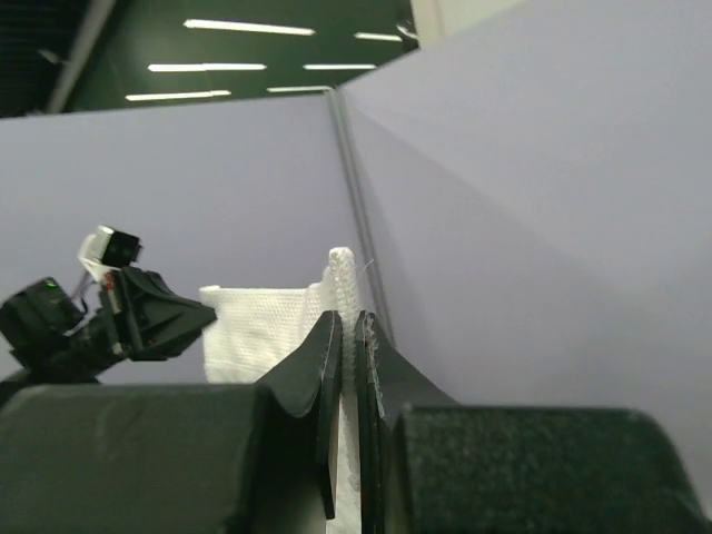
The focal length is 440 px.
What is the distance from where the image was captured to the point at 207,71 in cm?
246.2

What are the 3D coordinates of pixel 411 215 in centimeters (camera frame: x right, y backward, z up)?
(13.3, -108.9, 12.8)

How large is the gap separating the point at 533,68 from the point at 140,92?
7.551 ft

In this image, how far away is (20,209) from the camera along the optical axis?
75.2 cm

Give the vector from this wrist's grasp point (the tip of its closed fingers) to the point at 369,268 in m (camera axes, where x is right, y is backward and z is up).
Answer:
(0.037, -1.065, 0.012)

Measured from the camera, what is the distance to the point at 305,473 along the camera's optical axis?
0.065 metres

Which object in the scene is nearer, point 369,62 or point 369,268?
point 369,268

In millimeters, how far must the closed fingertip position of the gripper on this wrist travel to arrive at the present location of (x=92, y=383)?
456

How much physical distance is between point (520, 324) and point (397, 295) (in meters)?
0.366

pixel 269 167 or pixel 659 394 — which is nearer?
pixel 659 394

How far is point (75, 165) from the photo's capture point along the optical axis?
0.804m

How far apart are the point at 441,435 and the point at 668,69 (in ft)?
2.631

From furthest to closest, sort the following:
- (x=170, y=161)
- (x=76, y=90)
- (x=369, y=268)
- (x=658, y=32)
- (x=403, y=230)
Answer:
(x=76, y=90)
(x=369, y=268)
(x=403, y=230)
(x=170, y=161)
(x=658, y=32)

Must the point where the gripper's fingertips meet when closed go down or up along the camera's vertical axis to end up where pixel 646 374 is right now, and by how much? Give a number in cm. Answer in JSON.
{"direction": "down", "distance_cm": 17.4}

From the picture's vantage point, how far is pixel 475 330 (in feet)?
3.401

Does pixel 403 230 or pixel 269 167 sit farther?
pixel 403 230

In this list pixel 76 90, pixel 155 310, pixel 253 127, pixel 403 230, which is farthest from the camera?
pixel 76 90

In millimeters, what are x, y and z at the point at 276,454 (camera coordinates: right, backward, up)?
(-9, -49, -21)

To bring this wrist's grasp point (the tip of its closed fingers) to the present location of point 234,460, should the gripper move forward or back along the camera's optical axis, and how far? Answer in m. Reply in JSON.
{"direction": "back", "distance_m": 0.111}

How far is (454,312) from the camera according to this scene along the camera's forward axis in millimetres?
1071

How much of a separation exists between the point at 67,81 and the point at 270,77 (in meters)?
1.103

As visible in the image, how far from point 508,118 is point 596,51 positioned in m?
0.180

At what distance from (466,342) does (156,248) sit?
73.6 centimetres

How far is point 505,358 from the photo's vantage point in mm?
991

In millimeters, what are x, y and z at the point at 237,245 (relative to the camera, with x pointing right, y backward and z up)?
(-273, -990, 48)

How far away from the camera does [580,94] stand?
0.728 metres

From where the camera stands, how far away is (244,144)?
1007mm
